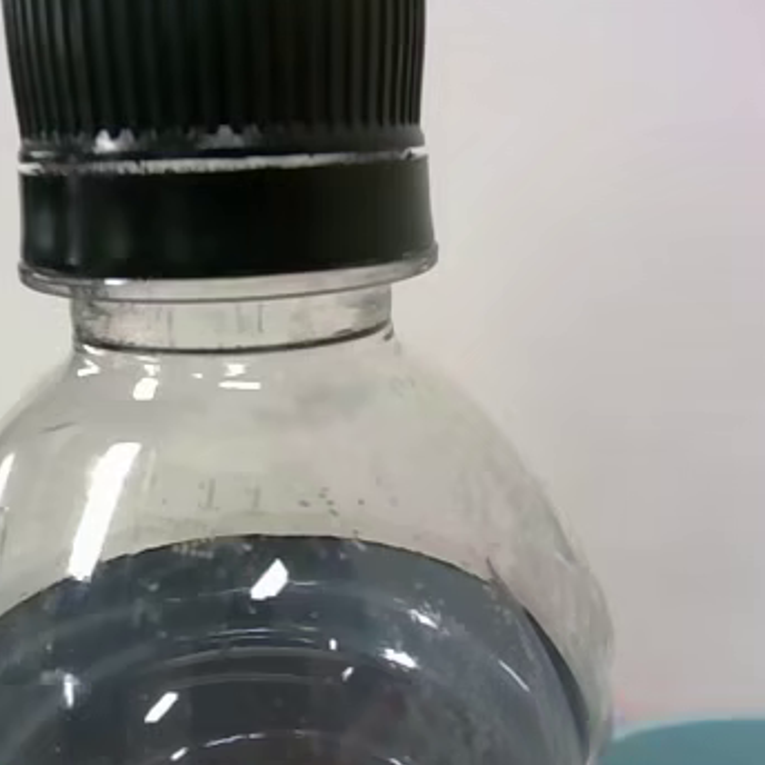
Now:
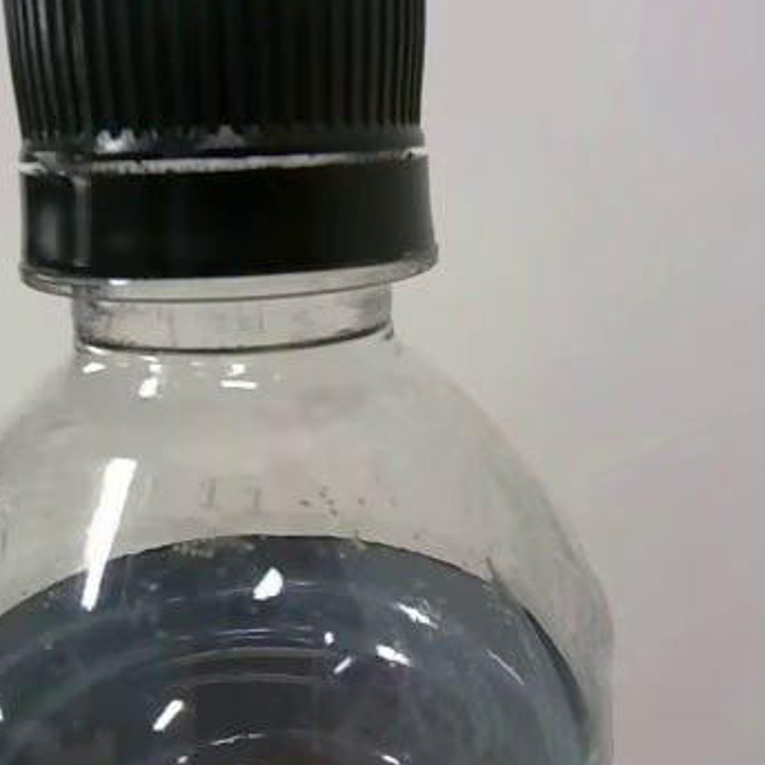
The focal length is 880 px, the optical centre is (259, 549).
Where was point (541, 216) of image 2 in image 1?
[495, 244]
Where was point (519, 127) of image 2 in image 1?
[485, 194]
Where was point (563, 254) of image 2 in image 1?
[506, 266]
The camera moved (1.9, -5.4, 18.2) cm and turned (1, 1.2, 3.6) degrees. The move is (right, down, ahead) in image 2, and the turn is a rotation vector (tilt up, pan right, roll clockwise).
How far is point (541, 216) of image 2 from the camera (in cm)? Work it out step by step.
In image 1: (495, 244)
Lens distortion: small
Corrected for the turn = (495, 244) rotated by (-1, -1.2, -3.6) degrees = (455, 249)
Disparity in x = 455 − 541 = -86 px
Pixels from centre = 455 − 259 = 196 px
Depth = (focal length × move right − pixels from centre × move ahead) / disparity = (880 × 1.9 − 196 × 18.2) / (-86) = (1672 − 3567.2) / (-86) = -1895.2 / (-86) = 22.0 cm
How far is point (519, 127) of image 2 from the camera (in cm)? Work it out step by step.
In image 1: (485, 194)
Lens distortion: small
Corrected for the turn = (485, 194) rotated by (-1, -1.2, -3.6) degrees = (442, 201)
Disparity in x = 442 − 519 = -77 px
Pixels from centre = 442 − 259 = 183 px
Depth = (focal length × move right − pixels from centre × move ahead) / disparity = (880 × 1.9 − 183 × 18.2) / (-77) = (1672 − 3330.6) / (-77) = -1658.6 / (-77) = 21.5 cm
